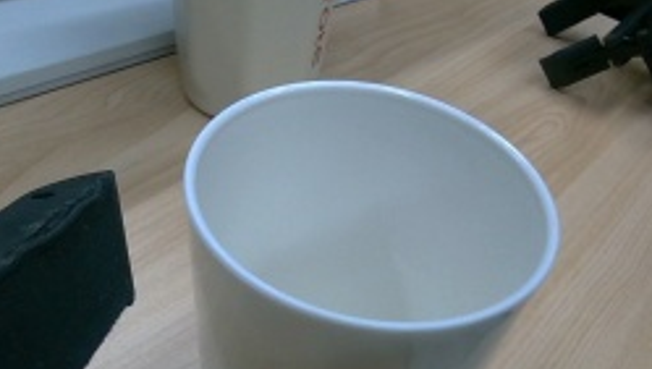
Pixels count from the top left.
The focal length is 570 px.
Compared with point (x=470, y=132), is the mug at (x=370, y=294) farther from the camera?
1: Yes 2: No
1

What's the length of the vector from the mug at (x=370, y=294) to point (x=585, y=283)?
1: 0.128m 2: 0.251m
1

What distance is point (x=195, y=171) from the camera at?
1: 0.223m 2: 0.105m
2

